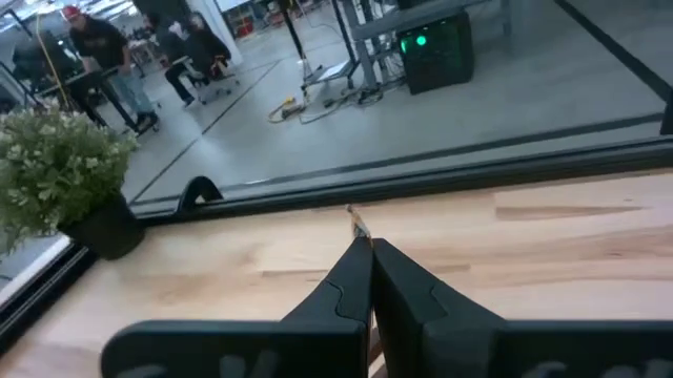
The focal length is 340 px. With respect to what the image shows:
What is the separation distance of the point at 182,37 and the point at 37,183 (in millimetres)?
4310

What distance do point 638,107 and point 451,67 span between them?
46.79 inches

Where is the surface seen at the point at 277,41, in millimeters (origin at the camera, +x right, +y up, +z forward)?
(-845, 2077, 4753)

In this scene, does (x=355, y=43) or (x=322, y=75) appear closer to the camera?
(x=355, y=43)

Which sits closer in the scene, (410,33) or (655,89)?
(655,89)

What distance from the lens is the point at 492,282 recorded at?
0.841 ft

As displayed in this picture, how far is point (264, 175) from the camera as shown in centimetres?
254.0

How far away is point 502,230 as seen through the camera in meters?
0.29

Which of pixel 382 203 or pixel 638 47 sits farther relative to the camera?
pixel 638 47

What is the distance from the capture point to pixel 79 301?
0.43 metres

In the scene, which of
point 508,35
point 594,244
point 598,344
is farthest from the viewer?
point 508,35

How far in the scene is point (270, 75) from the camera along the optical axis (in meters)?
4.42

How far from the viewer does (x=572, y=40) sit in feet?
7.93

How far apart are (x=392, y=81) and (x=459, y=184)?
9.418ft

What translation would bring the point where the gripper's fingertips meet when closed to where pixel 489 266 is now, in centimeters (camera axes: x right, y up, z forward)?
(10.9, -4.1, 16.0)

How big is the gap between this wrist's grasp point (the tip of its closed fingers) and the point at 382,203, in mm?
271

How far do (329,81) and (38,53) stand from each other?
2938 mm

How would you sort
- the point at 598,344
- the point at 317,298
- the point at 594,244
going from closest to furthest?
the point at 598,344 < the point at 317,298 < the point at 594,244

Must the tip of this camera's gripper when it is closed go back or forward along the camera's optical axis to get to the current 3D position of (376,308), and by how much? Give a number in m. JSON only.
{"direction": "back", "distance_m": 0.019}

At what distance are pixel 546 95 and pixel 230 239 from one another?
2174mm

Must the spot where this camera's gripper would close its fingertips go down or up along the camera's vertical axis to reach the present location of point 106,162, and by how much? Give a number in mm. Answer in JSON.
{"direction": "up", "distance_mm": 54}

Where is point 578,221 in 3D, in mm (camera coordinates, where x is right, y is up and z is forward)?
(193, -24, 272)

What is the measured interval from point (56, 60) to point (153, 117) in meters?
1.01

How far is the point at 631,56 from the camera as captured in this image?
1989 mm

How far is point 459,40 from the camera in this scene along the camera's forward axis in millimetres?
2406

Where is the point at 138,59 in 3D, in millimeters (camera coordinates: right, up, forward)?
(-2310, 1522, 3937)

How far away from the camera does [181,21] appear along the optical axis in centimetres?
395.6
